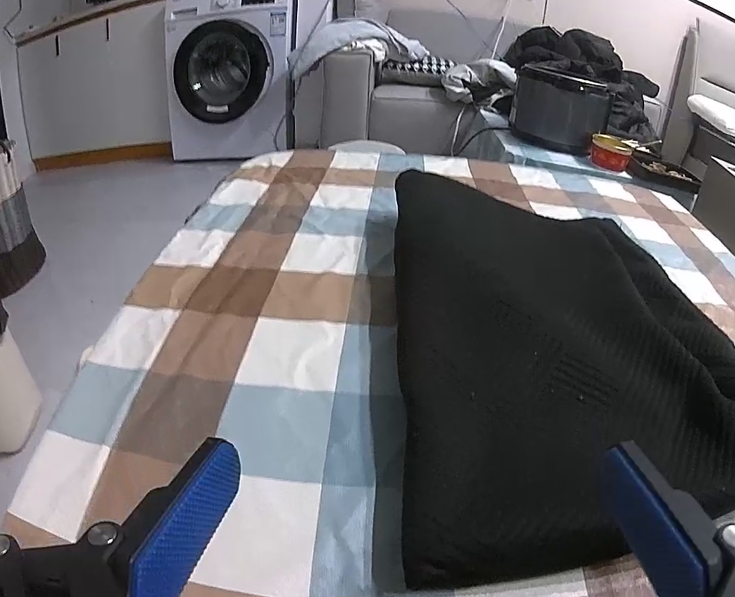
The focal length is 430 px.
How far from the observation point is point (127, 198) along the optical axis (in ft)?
6.186

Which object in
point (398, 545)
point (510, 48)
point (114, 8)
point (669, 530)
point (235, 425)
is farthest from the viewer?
point (510, 48)

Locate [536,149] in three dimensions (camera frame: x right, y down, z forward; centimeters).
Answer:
(49.6, -45.7, 118.6)

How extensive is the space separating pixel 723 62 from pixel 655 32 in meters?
0.637

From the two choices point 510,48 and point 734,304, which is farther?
point 510,48

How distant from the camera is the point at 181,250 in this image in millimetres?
425

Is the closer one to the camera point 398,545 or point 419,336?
point 398,545

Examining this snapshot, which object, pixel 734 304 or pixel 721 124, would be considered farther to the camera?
pixel 721 124

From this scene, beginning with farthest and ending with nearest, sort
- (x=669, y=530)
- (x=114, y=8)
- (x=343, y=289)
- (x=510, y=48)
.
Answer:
(x=510, y=48), (x=114, y=8), (x=343, y=289), (x=669, y=530)

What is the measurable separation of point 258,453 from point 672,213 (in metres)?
0.732

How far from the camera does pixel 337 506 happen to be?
0.688ft

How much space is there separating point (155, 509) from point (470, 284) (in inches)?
11.52

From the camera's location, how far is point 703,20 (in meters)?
1.951

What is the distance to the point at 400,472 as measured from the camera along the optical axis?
230 millimetres

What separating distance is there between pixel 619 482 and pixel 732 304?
486 mm

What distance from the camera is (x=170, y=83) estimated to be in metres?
1.843

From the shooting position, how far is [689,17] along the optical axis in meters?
2.004

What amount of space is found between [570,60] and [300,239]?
5.244 ft

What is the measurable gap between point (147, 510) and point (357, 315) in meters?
0.264

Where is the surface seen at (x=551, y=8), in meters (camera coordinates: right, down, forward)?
(1.118, -1.922, 2.174)

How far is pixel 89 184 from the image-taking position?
2.057m

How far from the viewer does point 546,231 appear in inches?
16.73

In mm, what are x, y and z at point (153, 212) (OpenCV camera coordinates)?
(-963, -385, 1752)
